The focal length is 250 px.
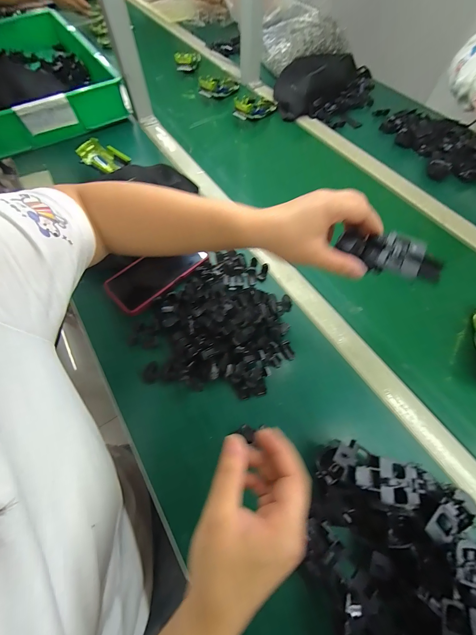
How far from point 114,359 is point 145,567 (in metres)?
0.294

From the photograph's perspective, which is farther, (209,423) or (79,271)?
(209,423)

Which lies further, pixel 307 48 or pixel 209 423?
pixel 307 48

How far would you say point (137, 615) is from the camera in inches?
12.50

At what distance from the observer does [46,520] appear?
0.194 metres

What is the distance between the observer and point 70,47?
28.92 inches

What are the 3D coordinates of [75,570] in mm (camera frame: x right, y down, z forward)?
(-135, 209, 208)

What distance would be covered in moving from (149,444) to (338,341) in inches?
11.56

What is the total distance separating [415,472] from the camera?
0.896 feet

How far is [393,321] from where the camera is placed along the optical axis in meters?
0.387

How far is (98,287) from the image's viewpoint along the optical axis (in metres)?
0.414

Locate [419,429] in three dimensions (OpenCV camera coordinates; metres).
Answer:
(0.227, 0.140, 0.314)

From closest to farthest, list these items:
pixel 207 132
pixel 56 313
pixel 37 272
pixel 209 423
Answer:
pixel 37 272 → pixel 56 313 → pixel 209 423 → pixel 207 132

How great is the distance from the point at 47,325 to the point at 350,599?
0.371 m

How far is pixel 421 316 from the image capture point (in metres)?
0.392

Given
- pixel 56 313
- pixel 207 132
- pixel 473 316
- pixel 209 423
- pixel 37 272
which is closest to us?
pixel 37 272

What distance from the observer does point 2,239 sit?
0.200 m

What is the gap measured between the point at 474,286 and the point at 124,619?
0.682 meters

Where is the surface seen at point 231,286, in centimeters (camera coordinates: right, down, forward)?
(-1.1, -5.1, 40.6)

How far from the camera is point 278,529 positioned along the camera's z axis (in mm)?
173

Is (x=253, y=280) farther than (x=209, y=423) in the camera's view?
Yes

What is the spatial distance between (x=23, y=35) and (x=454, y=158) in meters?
1.173

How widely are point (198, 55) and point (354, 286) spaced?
875mm
